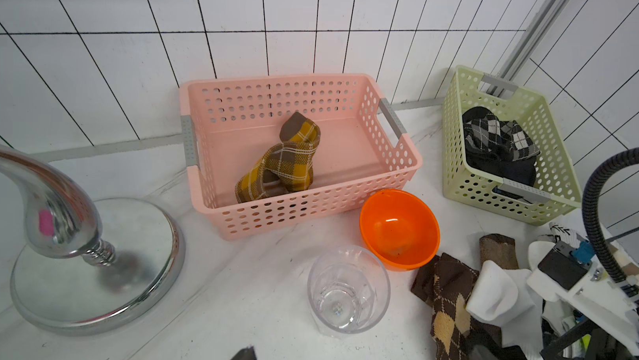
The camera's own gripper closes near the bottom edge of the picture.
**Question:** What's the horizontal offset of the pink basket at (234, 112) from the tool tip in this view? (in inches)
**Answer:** 7.4 in left

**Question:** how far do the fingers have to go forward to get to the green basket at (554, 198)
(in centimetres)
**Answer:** 30.5 cm

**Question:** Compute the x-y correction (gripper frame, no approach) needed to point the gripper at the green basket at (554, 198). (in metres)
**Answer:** 0.306 m right, then 0.082 m down

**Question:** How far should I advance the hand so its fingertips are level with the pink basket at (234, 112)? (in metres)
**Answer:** 0.377 m

